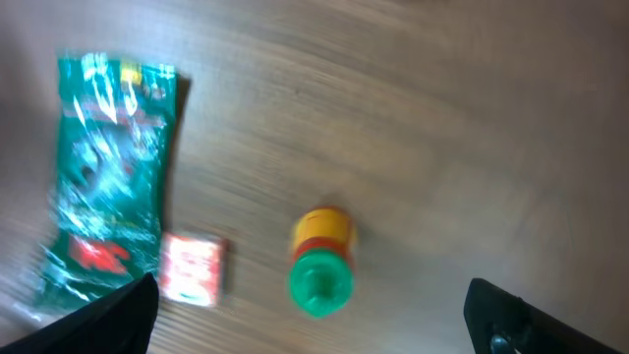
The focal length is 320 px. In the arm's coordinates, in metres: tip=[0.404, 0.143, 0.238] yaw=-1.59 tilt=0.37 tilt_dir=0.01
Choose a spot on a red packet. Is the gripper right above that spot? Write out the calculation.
Red packet: at (191, 276)
Where the gripper would land: (315, 193)
Gap right in the picture ~ -0.131 m
Gap up in the picture ~ -0.089 m
Picture right, in the arm's axes = (cos(yaw), sin(yaw)) = (cos(-1.59), sin(-1.59)) = (-0.019, -1.000)
Picture up, in the arm's axes = (-sin(yaw), cos(yaw)) = (1.000, -0.019)
Move = gap right * picture right + gap up * picture up = -0.131 * (-0.019, -1.000) + (-0.089) * (1.000, -0.019) = (-0.087, 0.133) m
New position = tip + move = (0.404, 0.143) + (-0.087, 0.133) = (0.317, 0.276) m
Distance to move = sqrt((-0.087)**2 + 0.133**2) = 0.159 m
Lined up (within 0.02 m)? 0.159 >= 0.02, so no
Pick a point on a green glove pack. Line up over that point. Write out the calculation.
Green glove pack: at (116, 92)
Where the gripper would land: (315, 193)
Gap right in the picture ~ -0.210 m
Gap up in the picture ~ 0.106 m
Picture right, in the arm's axes = (cos(yaw), sin(yaw)) = (cos(-1.59), sin(-1.59)) = (-0.019, -1.000)
Picture up, in the arm's axes = (-sin(yaw), cos(yaw)) = (1.000, -0.019)
Move = gap right * picture right + gap up * picture up = -0.210 * (-0.019, -1.000) + 0.106 * (1.000, -0.019) = (0.110, 0.208) m
New position = tip + move = (0.404, 0.143) + (0.110, 0.208) = (0.514, 0.351) m
Distance to move = sqrt(0.110**2 + 0.208**2) = 0.235 m
Lined up to begin with (within 0.02 m)? 0.235 >= 0.02, so no
